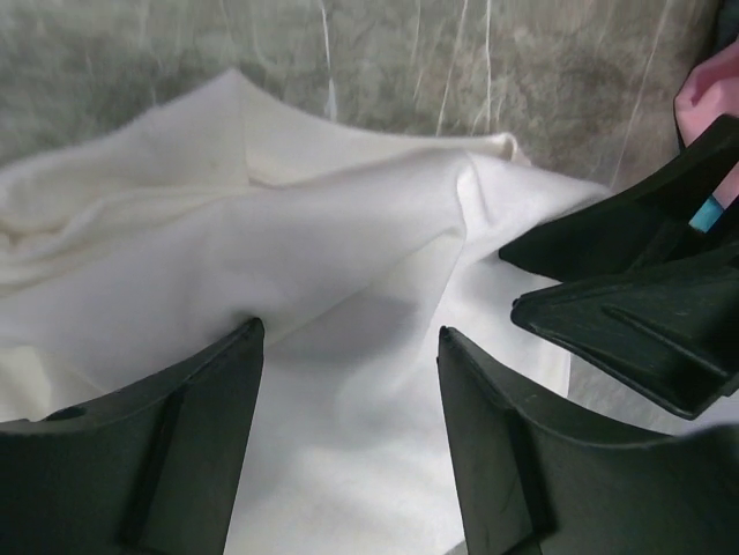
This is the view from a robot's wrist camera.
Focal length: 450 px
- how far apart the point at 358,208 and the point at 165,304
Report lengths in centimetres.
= 7
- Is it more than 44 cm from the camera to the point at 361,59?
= no
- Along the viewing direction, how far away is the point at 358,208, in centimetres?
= 15
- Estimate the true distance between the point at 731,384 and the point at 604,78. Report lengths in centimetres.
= 22
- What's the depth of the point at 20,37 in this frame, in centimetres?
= 12
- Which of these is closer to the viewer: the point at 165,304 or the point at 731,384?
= point at 165,304
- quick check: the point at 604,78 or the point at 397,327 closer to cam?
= point at 397,327
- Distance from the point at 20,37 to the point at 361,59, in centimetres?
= 11
